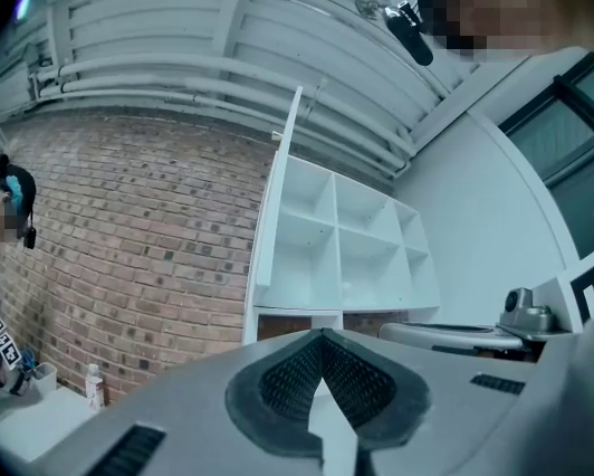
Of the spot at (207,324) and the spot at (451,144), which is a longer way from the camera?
The spot at (451,144)
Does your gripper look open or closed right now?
It looks closed or nearly so, with its dark fingertips meeting at the far end.
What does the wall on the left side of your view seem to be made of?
It seems to be made of bricks.
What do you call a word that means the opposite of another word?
It's called an antonym.
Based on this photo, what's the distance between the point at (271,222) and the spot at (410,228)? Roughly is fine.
Approx. 107 centimetres
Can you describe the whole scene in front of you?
I'm facing a white shelving unit with several compartments, next to a brown brick wall and below a pale ceiling with pipes running along it. A white surface with a bottle and some other items is at the lower left, and there are dark-framed windows on the right. My gripper is at the bottom of the view, and parts of people show near the left edge and the top right.
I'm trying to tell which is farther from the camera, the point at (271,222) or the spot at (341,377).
The point at (271,222)
